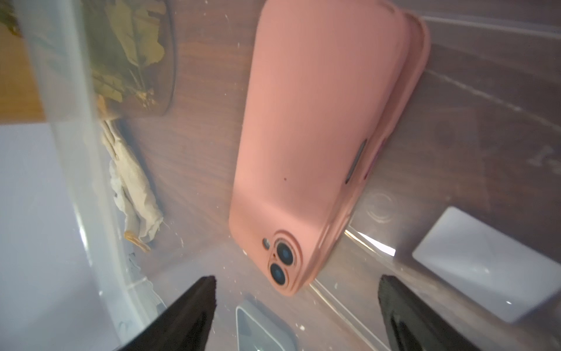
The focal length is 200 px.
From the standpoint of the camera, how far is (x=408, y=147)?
0.093 metres

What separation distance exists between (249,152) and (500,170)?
0.390 feet

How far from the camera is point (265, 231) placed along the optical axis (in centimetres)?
13.0

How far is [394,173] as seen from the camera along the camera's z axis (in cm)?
9.8

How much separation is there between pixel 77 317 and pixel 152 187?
523 mm

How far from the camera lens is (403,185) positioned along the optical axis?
0.097 meters

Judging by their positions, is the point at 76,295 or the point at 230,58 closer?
the point at 230,58

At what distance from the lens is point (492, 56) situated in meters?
0.072

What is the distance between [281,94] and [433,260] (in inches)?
4.25

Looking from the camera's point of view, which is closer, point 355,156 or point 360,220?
point 355,156

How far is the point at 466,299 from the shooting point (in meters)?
0.091

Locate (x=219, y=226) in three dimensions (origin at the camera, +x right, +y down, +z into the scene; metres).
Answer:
(-0.069, 0.050, 0.208)

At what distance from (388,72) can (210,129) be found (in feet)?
0.507

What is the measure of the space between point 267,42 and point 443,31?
7.7 cm

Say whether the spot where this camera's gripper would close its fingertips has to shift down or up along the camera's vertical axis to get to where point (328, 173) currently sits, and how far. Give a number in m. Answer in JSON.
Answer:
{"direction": "up", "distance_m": 0.052}

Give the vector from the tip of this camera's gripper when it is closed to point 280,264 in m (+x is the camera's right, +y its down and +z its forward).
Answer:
(-0.003, 0.002, 0.031)

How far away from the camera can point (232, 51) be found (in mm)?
149

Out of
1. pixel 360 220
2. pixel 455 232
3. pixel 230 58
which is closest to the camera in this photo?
pixel 455 232

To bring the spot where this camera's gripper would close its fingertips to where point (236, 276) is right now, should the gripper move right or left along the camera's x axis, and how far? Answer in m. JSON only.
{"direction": "left", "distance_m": 0.051}

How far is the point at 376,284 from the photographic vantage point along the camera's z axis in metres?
0.117

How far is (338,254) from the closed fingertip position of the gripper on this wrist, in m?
0.048

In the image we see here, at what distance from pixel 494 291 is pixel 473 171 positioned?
5.0 cm

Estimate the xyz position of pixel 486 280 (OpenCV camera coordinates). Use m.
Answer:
(0.088, 0.043, 0.085)

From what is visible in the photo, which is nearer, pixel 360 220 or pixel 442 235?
pixel 442 235

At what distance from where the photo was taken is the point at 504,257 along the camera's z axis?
0.263 feet

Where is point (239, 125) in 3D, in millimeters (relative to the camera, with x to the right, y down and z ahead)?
(-36, -38, 159)

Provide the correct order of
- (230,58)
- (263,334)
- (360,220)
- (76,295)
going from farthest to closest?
1. (76,295)
2. (263,334)
3. (230,58)
4. (360,220)
